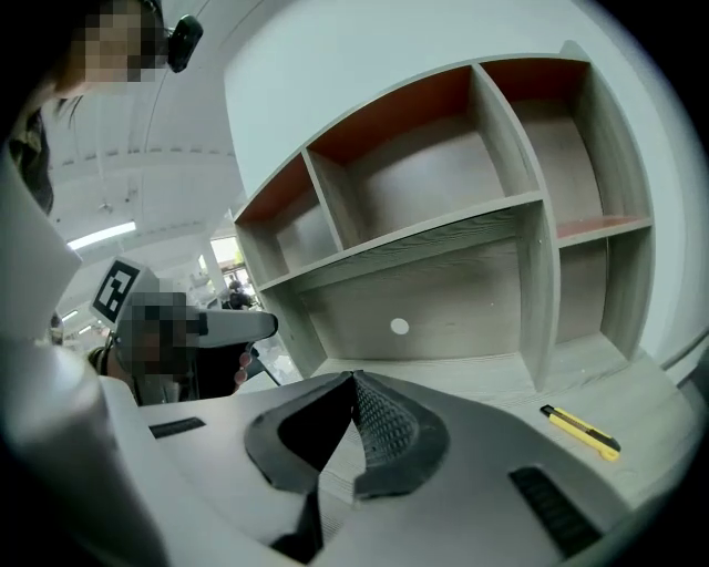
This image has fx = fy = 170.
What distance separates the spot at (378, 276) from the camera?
40.7 centimetres from the camera.
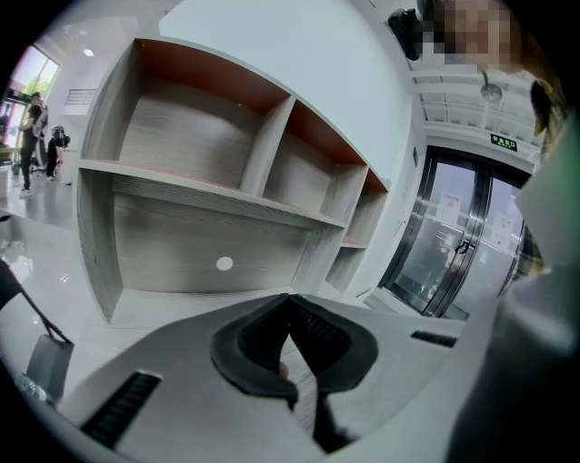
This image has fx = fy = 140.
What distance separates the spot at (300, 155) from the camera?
38.6 centimetres from the camera.
